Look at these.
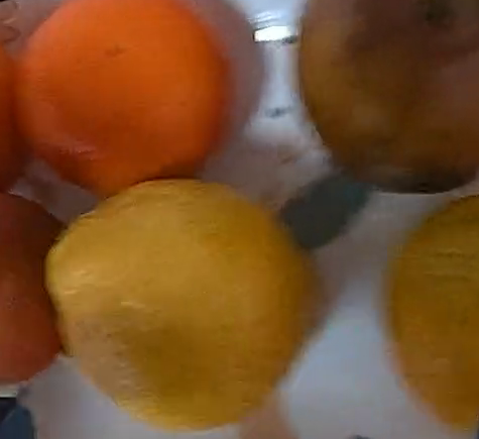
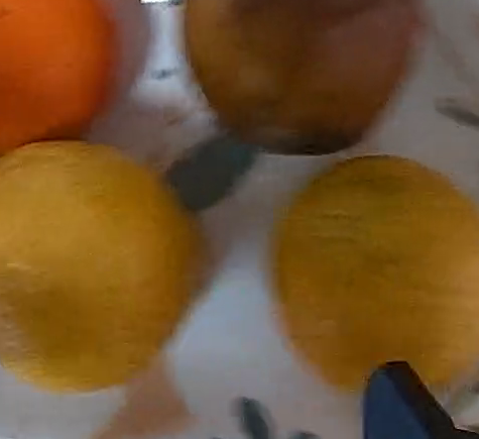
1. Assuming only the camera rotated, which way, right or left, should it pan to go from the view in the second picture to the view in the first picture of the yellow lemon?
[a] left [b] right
a
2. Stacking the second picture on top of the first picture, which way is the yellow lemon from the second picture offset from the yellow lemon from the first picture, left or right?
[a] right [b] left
b
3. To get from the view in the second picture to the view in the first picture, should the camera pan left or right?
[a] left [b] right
a
